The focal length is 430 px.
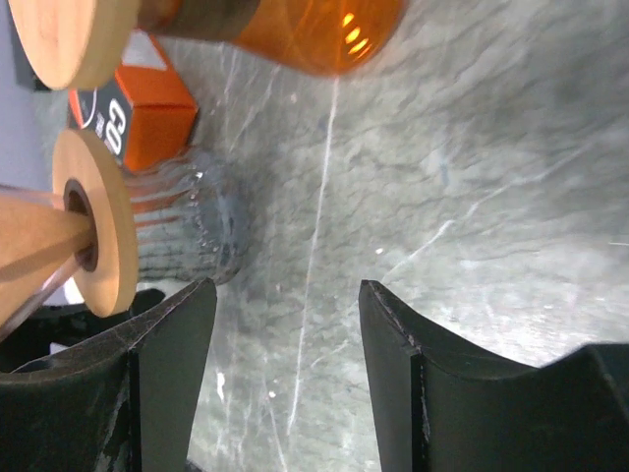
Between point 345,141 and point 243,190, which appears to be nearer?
point 345,141

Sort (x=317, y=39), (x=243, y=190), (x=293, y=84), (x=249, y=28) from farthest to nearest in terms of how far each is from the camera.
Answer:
(x=243, y=190)
(x=293, y=84)
(x=317, y=39)
(x=249, y=28)

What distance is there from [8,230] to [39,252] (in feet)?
0.063

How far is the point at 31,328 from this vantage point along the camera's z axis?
31.0cm

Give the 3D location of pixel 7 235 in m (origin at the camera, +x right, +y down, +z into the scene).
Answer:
(-0.160, 0.000, 0.215)

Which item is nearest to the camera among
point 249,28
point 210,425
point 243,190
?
point 249,28

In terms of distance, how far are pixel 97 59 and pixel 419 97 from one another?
140mm

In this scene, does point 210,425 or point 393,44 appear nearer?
point 393,44

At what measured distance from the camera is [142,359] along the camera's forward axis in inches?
3.26

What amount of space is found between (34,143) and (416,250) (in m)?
0.786

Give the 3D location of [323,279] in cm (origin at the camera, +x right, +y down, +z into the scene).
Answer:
(0.6, 2.8, 27.3)

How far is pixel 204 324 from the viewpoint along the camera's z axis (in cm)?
13.5

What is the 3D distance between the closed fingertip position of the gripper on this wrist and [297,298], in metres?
0.149

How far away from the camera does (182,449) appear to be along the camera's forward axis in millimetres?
111

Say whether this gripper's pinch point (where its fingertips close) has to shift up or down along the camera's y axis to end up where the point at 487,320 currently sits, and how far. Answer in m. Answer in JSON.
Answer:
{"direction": "down", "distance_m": 0.021}

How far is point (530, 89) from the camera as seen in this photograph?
168mm

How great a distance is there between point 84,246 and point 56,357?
7.84 inches

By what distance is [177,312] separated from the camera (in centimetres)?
10.7

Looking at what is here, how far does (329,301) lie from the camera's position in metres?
0.272

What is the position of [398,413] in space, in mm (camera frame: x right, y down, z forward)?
(18, 38, 91)

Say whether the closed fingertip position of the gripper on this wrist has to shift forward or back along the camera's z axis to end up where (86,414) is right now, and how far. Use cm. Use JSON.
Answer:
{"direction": "back", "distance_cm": 8.7}

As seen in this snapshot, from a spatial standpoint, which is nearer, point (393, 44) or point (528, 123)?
point (528, 123)

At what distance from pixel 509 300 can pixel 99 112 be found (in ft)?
1.098

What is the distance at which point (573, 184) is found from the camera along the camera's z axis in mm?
164

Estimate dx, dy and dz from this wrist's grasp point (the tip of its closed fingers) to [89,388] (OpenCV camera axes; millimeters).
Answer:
(-24, 5, -86)

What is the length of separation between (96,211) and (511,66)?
0.220m

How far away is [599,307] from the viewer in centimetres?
16.5
